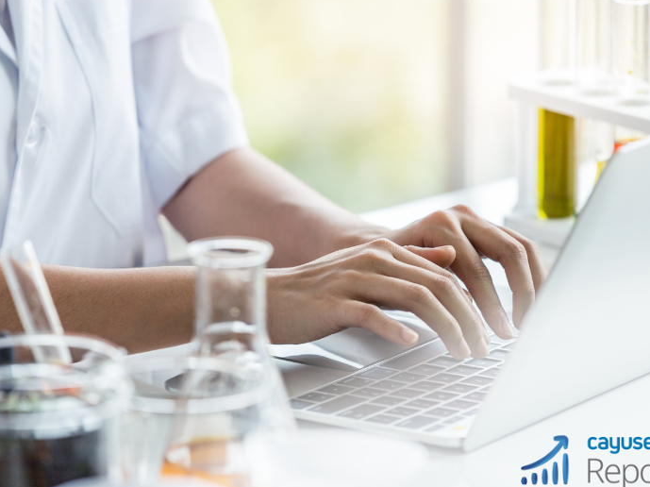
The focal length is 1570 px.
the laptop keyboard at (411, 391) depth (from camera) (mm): 898
